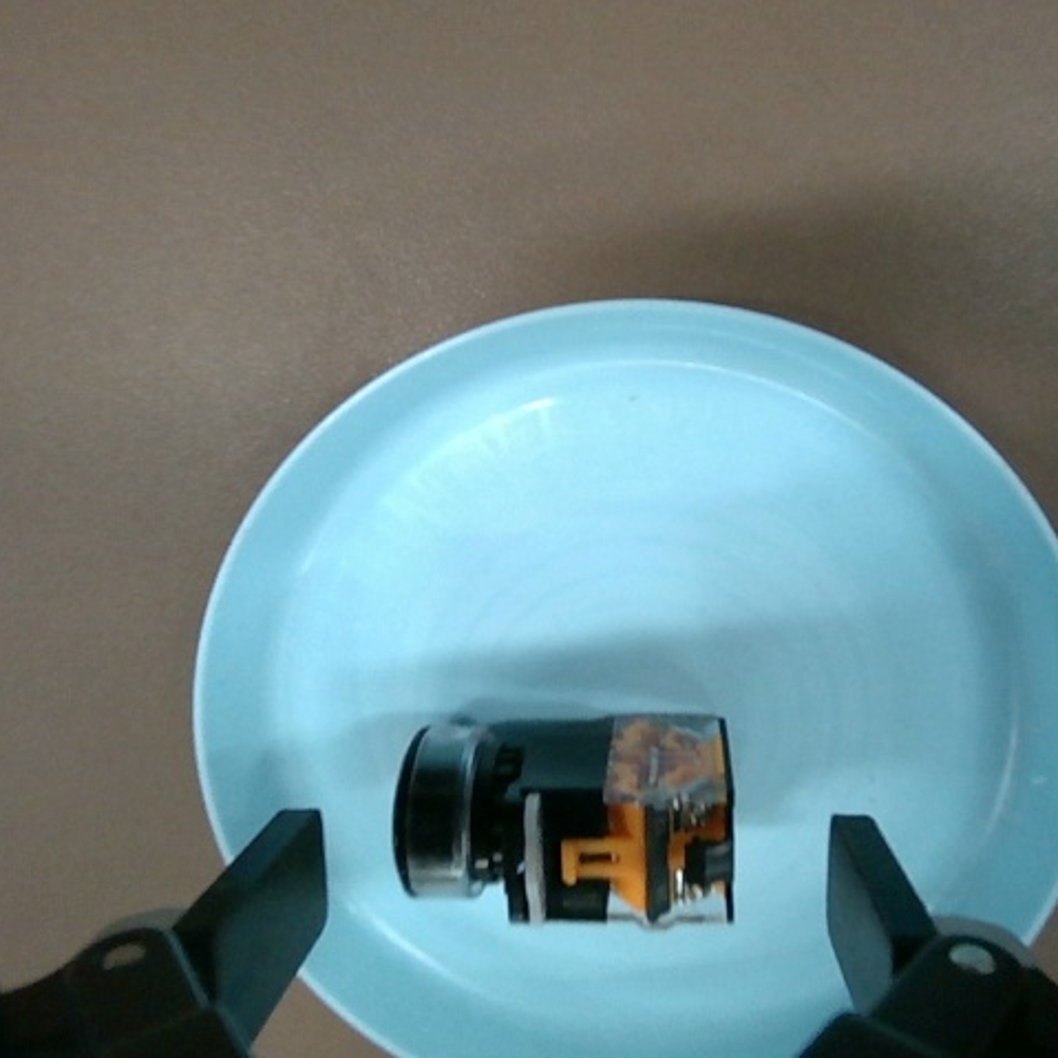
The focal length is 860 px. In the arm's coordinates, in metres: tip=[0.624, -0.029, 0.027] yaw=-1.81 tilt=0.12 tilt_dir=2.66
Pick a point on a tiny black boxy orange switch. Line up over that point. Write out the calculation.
Tiny black boxy orange switch: at (573, 824)
Where the gripper would land: (576, 860)
Error right in the image ≈ -0.001 m
Error up in the image ≈ 0.007 m
Image right, in the arm's axes = (cos(yaw), sin(yaw)) = (cos(-1.81), sin(-1.81)) = (-0.237, -0.972)
Image up, in the arm's axes = (-sin(yaw), cos(yaw)) = (0.972, -0.237)
Move = error right × image right + error up × image up = -0.001 × (-0.237, -0.972) + 0.007 × (0.972, -0.237) = (0.007, -0.001) m
New position = tip + move = (0.624, -0.029) + (0.007, -0.001) = (0.631, -0.030) m
Distance to move = √(0.007² + (-0.001)²) = 0.007 m
Already lined up (within 0.02 m)? 0.007 < 0.02, so yes
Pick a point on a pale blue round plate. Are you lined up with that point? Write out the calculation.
Pale blue round plate: at (800, 529)
Where the gripper would land: (576, 860)
Error right in the image ≈ 0.045 m
Error up in the image ≈ 0.058 m
Image right, in the arm's axes = (cos(yaw), sin(yaw)) = (cos(-1.81), sin(-1.81)) = (-0.237, -0.972)
Image up, in the arm's axes = (-sin(yaw), cos(yaw)) = (0.972, -0.237)
Move = error right × image right + error up × image up = 0.045 × (-0.237, -0.972) + 0.058 × (0.972, -0.237) = (0.046, -0.057) m
New position = tip + move = (0.624, -0.029) + (0.046, -0.057) = (0.670, -0.086) m
Distance to move = √(0.046² + (-0.057)²) = 0.073 m
Lined up (within 0.02 m)? 0.073 ≥ 0.02, so no
